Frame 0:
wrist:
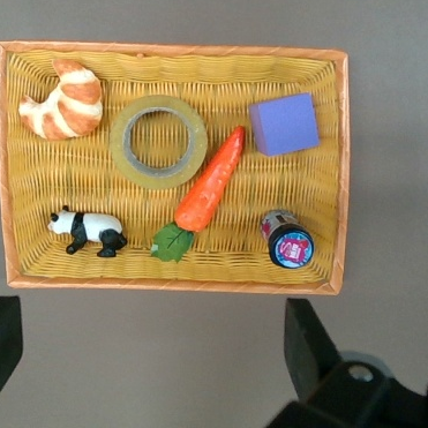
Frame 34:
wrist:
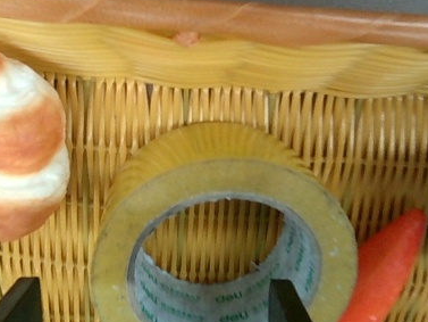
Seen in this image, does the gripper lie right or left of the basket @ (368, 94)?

Left

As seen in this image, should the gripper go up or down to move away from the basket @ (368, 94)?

Down

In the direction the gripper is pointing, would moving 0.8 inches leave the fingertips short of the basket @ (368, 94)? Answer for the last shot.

Yes

